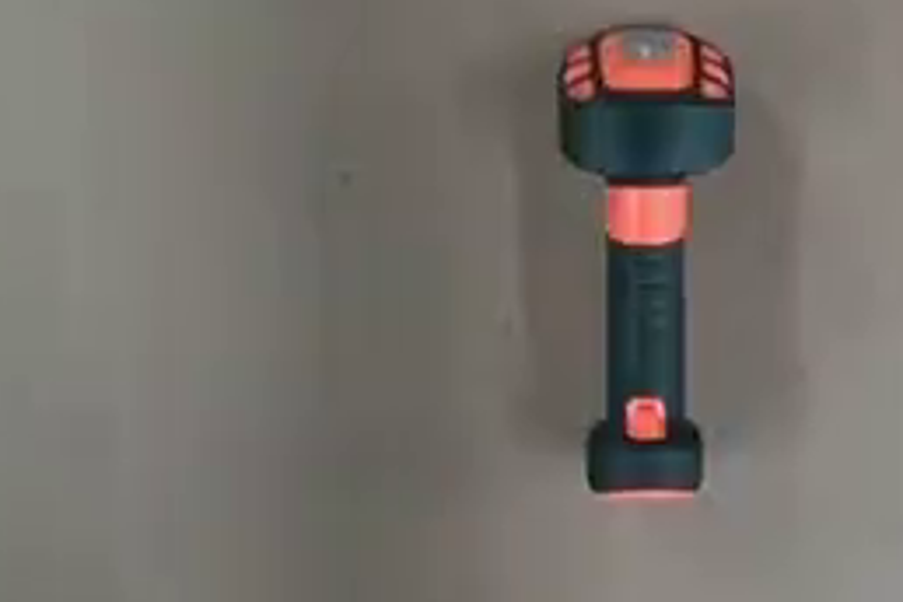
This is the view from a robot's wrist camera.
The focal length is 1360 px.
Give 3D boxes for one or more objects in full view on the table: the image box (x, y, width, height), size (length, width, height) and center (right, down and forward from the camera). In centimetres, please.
- black and orange flashlight: [560, 24, 175, 473]; [18.4, 6.3, 8.3]; [8.0, -1.4, 55.5] cm

